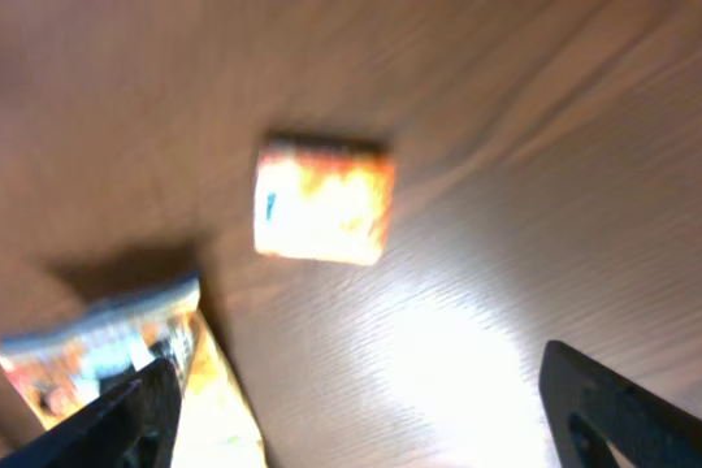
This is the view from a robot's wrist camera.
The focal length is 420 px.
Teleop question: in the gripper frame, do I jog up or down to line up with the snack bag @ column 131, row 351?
Down.
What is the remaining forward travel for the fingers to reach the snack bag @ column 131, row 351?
11.5 cm.
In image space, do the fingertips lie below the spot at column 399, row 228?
Yes.
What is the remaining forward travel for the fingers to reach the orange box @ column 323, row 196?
14.0 cm.
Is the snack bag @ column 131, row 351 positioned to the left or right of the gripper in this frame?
Left.
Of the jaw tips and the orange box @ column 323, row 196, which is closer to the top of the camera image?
The orange box @ column 323, row 196.
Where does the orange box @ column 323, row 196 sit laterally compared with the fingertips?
Left by 1.4 cm.
